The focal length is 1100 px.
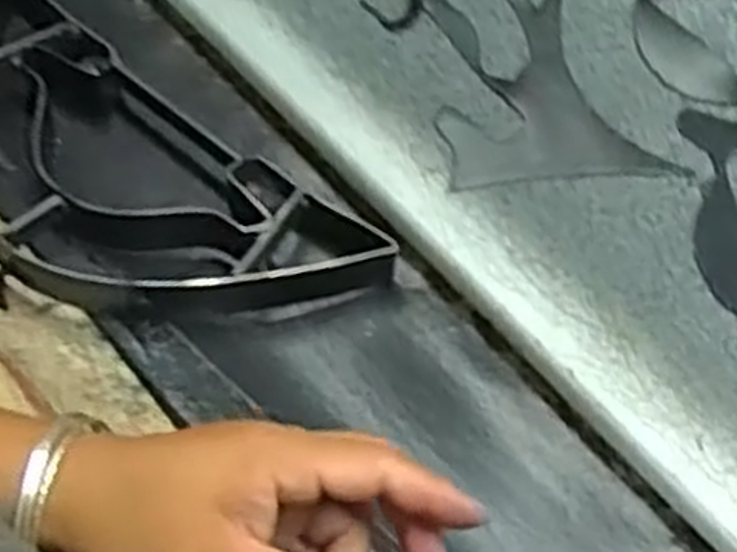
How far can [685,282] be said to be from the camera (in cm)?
51.8

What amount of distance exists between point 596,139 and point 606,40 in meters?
0.06

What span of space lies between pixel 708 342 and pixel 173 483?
25.9cm

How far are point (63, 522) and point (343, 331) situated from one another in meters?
0.20

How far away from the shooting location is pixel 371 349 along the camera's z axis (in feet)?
1.80

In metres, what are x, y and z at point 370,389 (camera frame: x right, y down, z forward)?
(0.001, 0.056, 0.542)

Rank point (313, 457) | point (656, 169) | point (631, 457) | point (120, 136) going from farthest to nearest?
1. point (120, 136)
2. point (656, 169)
3. point (631, 457)
4. point (313, 457)

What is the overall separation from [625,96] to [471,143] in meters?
0.09

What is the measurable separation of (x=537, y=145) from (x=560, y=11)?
86mm

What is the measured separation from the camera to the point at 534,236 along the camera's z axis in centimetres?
53.6

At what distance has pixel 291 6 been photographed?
596mm

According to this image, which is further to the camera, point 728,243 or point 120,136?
point 120,136

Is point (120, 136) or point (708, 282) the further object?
point (120, 136)

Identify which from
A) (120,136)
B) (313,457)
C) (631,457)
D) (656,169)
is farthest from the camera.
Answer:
(120,136)

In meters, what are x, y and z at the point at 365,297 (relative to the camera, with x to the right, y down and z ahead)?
(-0.001, 0.011, 0.562)

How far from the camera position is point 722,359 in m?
0.50

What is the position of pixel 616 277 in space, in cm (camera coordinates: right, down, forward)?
(11.9, 0.1, 52.0)

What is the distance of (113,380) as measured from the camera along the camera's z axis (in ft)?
1.77

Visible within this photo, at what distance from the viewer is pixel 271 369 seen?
54.7 centimetres

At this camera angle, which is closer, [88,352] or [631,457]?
[631,457]

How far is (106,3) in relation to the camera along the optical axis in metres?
0.65

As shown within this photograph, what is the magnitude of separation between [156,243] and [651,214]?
24.7 cm

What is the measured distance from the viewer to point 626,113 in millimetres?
562
